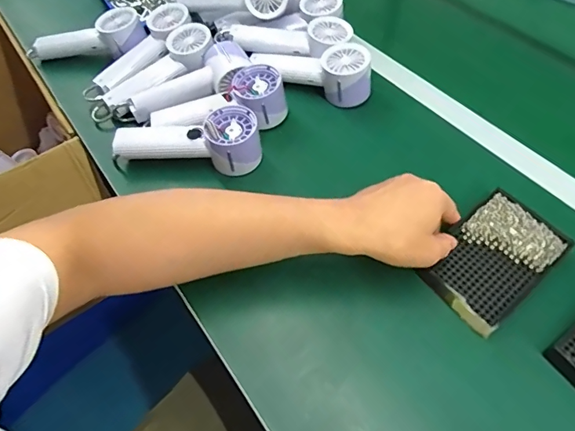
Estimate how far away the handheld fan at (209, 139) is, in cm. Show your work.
Opposite edges: (113, 158), (258, 125)
True size ≈ 18.2 cm
Apparent size = √((258 - 113)² + (158 - 125)²) = 149 px
Focal length ≈ 430 px
Distance from the camera = focal length · true size / apparent size = 430 · 18.2 / 149 = 52.5 cm
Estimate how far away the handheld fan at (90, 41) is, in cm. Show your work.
Opposite edges: (30, 56), (139, 14)
True size ≈ 18.0 cm
Apparent size = √((139 - 30)² + (56 - 14)²) = 117 px
Distance from the camera = focal length · true size / apparent size = 430 · 18.0 / 117 = 66.2 cm
